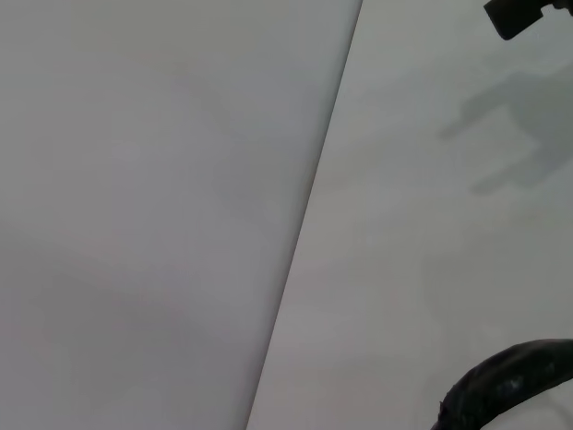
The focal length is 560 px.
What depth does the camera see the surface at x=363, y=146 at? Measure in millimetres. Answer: Somewhere near 532 millimetres.
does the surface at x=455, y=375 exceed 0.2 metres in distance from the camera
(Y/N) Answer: Y
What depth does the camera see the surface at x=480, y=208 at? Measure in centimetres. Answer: I'd say 42.5 centimetres.
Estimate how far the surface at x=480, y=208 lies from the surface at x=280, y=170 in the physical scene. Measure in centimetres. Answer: 17.6 centimetres
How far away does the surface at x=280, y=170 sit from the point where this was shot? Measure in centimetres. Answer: It's roughly 51.0 centimetres from the lens.
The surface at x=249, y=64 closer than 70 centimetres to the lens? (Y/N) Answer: Y
